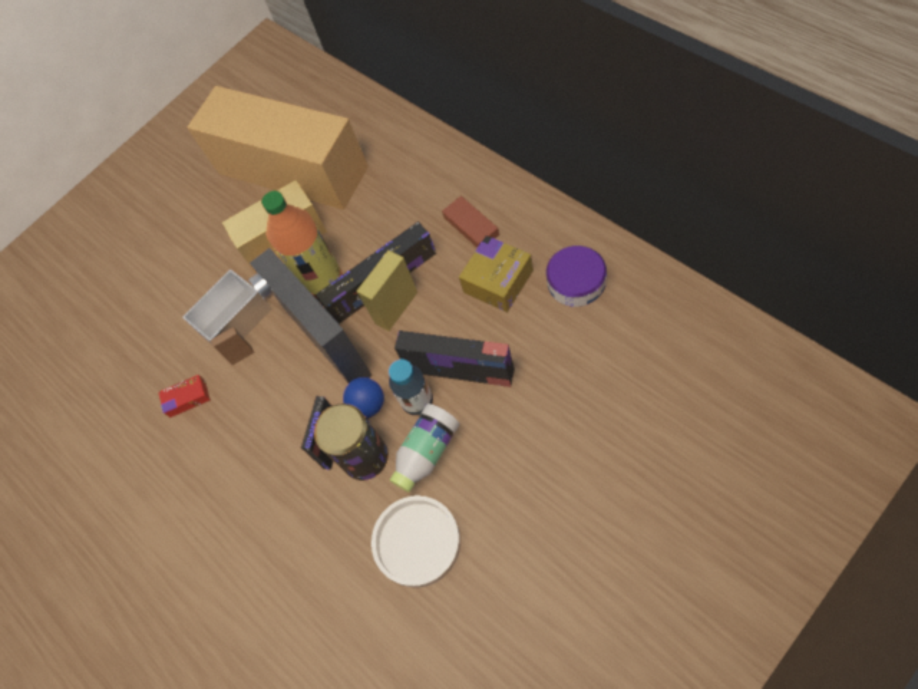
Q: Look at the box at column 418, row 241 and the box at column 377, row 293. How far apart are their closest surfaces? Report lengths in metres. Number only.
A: 0.01
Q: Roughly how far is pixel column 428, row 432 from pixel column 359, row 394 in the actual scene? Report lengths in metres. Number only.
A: 0.11
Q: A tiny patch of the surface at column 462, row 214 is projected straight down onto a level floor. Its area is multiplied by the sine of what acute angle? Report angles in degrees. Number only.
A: 89
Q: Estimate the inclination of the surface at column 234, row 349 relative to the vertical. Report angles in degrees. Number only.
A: 0
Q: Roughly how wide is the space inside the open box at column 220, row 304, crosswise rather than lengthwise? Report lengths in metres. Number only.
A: 0.06
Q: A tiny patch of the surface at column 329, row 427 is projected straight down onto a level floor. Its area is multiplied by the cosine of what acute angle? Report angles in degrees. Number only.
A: 0
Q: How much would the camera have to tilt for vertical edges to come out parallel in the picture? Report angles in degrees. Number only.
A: 63
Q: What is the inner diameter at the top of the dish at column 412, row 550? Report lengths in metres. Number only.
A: 0.10
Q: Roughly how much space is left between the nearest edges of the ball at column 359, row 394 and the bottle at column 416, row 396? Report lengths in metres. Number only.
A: 0.02
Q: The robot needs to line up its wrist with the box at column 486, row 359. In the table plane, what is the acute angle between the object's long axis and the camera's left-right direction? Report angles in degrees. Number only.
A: 12
